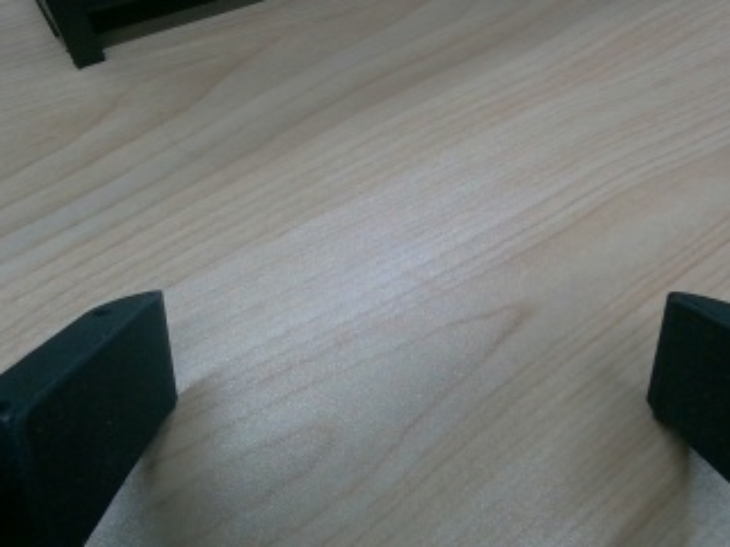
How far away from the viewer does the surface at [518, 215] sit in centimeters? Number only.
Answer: 7.9
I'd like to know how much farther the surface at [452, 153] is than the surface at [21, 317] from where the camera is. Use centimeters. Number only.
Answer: 2.0
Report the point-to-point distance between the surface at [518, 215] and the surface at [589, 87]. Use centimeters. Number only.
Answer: 4.2
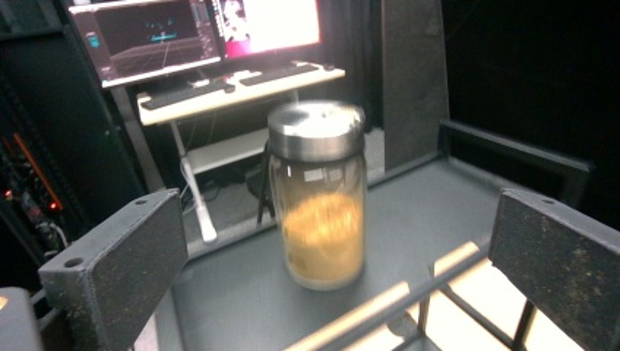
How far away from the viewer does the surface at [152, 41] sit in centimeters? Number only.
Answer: 177.8
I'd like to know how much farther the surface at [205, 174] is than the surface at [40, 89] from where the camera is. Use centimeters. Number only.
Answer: 76.2
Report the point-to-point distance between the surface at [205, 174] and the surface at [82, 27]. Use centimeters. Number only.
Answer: 108.6
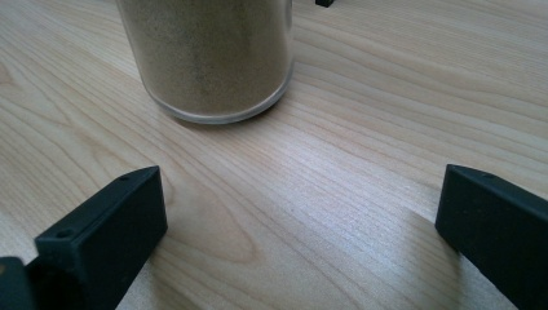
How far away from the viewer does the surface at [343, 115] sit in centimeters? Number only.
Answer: 15.0
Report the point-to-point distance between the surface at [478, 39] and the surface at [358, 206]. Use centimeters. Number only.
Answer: 16.0
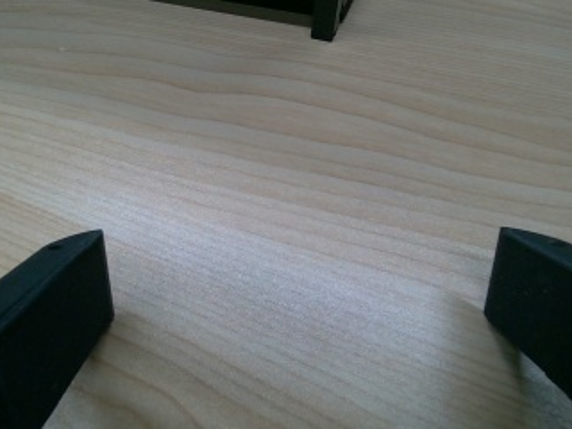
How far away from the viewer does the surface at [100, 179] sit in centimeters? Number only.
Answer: 14.7
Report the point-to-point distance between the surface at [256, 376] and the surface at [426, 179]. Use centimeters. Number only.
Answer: 9.5
